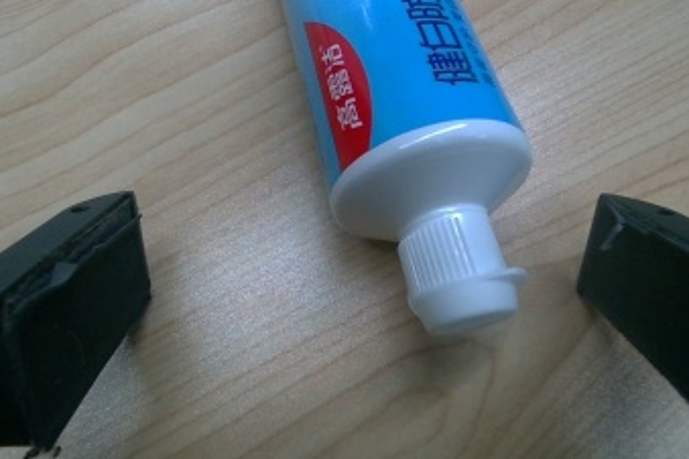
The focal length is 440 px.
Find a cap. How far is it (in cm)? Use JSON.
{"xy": [462, 283], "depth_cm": 6.9}
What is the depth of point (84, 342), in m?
0.07
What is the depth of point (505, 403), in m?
0.09
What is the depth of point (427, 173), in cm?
7.0
